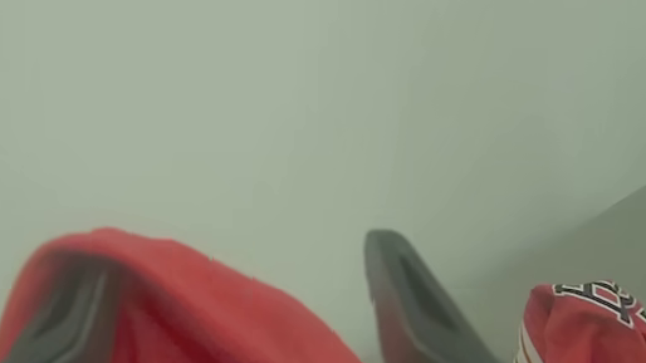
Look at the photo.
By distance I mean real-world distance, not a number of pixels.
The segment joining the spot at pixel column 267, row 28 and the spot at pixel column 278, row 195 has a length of 217 millimetres.
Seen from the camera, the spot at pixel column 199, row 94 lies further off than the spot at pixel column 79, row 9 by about 106 millimetres.
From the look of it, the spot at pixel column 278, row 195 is 825 millimetres from the camera.
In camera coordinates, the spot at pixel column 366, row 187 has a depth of 939 millimetres.
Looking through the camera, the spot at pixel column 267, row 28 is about 790 millimetres away.
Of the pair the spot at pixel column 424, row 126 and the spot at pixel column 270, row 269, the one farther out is the spot at pixel column 424, row 126.
